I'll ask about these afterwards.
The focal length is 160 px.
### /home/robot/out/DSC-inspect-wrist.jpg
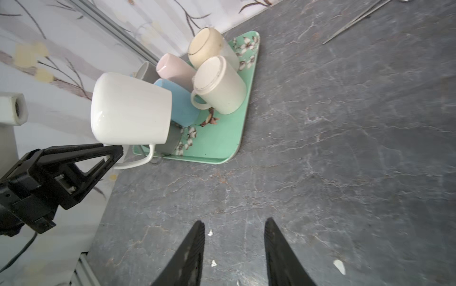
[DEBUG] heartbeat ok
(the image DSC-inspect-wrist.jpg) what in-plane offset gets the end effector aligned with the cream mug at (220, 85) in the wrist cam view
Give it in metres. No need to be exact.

left 0.02 metres and up 0.03 metres

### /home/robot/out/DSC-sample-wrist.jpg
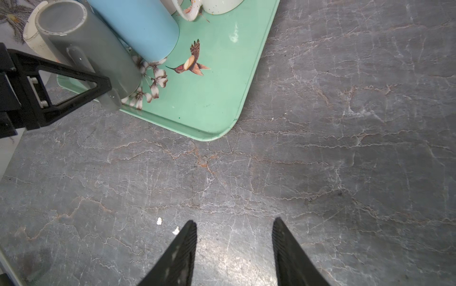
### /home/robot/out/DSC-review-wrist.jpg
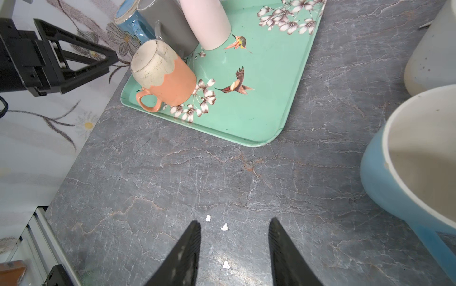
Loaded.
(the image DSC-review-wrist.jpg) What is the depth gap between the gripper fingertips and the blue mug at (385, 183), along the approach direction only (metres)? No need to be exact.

about 0.02 metres

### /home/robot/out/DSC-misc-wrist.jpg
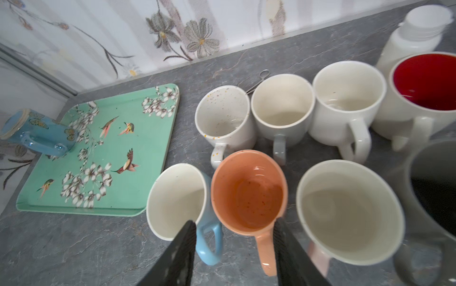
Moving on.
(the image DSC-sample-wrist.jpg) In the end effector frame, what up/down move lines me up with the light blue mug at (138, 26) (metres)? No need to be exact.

up 0.11 metres

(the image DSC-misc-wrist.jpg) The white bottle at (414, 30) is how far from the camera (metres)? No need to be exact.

about 0.20 metres

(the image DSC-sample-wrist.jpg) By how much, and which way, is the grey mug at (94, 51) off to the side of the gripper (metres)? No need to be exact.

left 0.17 metres

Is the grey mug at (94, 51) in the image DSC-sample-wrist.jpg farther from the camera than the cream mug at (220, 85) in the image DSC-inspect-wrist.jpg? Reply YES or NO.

NO

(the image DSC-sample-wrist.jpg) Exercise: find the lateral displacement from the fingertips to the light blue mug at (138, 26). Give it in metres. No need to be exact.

left 0.13 metres

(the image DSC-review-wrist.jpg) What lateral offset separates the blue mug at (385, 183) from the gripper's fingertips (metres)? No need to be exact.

right 0.10 metres

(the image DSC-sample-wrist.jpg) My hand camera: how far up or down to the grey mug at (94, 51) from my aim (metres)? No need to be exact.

up 0.09 metres

